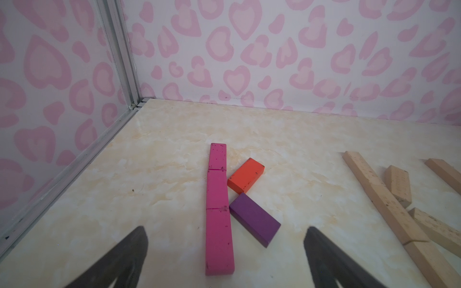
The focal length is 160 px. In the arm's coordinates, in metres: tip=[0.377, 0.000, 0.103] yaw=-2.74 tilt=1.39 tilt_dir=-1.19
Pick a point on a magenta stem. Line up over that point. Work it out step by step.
Magenta stem: at (218, 212)
Spot straight below the gripper: (218, 286)
Error right in the image ≈ -0.003 m
Error up in the image ≈ 0.063 m
Image right, in the arm's axes = (cos(yaw), sin(yaw)) = (cos(-2.74), sin(-2.74)) = (-0.920, -0.391)
Image up, in the arm's axes = (-sin(yaw), cos(yaw)) = (0.391, -0.920)
Move = error right * image right + error up * image up = -0.003 * (-0.920, -0.391) + 0.063 * (0.391, -0.920) = (0.027, -0.057) m
Goal = tip + move = (0.377, 0.000) + (0.027, -0.057) = (0.404, -0.057) m
Length of the move = sqrt(0.027^2 + (-0.057)^2) = 0.063 m
Lined up to begin with (within 0.02 m)? 0.063 >= 0.02, so no
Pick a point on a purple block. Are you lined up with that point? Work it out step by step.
Purple block: at (253, 221)
Spot straight below the gripper: (218, 286)
Error right in the image ≈ 0.041 m
Error up in the image ≈ 0.054 m
Image right, in the arm's axes = (cos(yaw), sin(yaw)) = (cos(-2.74), sin(-2.74)) = (-0.920, -0.391)
Image up, in the arm's axes = (-sin(yaw), cos(yaw)) = (0.391, -0.920)
Move = error right * image right + error up * image up = 0.041 * (-0.920, -0.391) + 0.054 * (0.391, -0.920) = (-0.017, -0.066) m
Goal = tip + move = (0.377, 0.000) + (-0.017, -0.066) = (0.360, -0.066) m
Length of the move = sqrt((-0.017)^2 + (-0.066)^2) = 0.068 m
Lined up (within 0.02 m)? 0.068 >= 0.02, so no
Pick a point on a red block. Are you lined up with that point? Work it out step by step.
Red block: at (245, 176)
Spot straight below the gripper: (218, 286)
Error right in the image ≈ 0.036 m
Error up in the image ≈ 0.118 m
Image right, in the arm's axes = (cos(yaw), sin(yaw)) = (cos(-2.74), sin(-2.74)) = (-0.920, -0.391)
Image up, in the arm's axes = (-sin(yaw), cos(yaw)) = (0.391, -0.920)
Move = error right * image right + error up * image up = 0.036 * (-0.920, -0.391) + 0.118 * (0.391, -0.920) = (0.013, -0.123) m
Goal = tip + move = (0.377, 0.000) + (0.013, -0.123) = (0.390, -0.123) m
Length of the move = sqrt(0.013^2 + (-0.123)^2) = 0.124 m
Lined up (within 0.02 m)? 0.124 >= 0.02, so no
